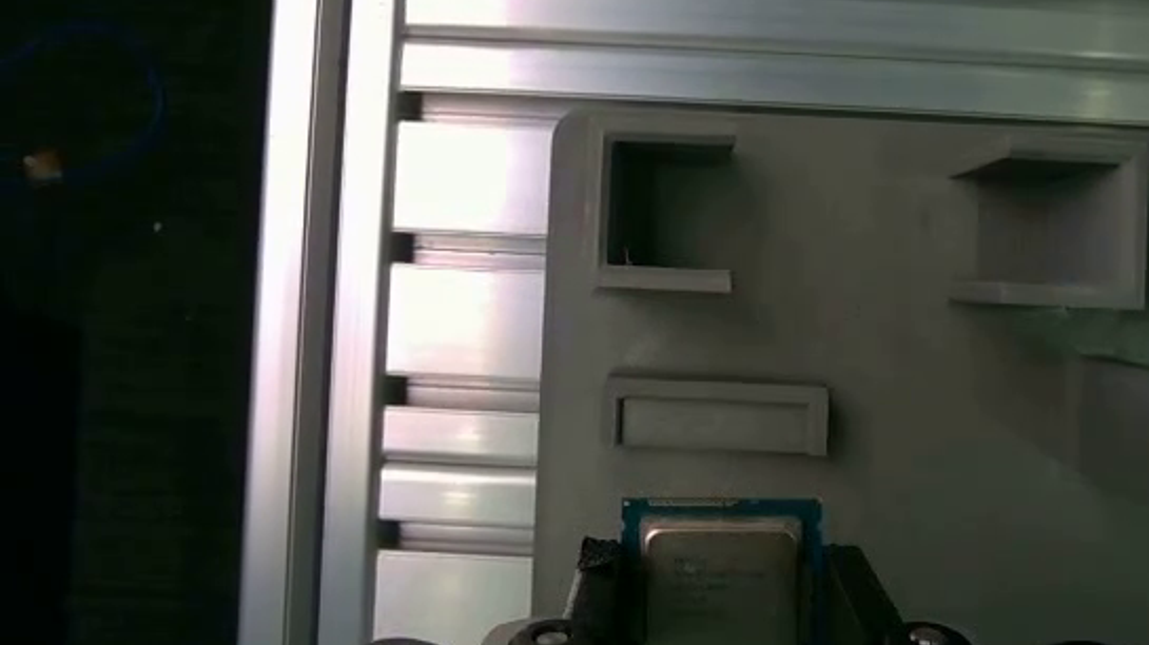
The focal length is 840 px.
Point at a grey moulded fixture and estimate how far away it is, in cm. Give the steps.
Position in the image: (1057, 205)
Endpoints: (1047, 305), (1050, 134)
Size in pixels = √((1050 - 1047)² + (305 - 134)²) = 171 px
True size ≈ 4.0 cm
Depth = focal length × true size / size in pixels = 840 × 4.0 / 171 = 19.6 cm
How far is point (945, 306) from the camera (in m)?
0.225
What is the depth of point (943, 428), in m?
0.224
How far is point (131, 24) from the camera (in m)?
1.105
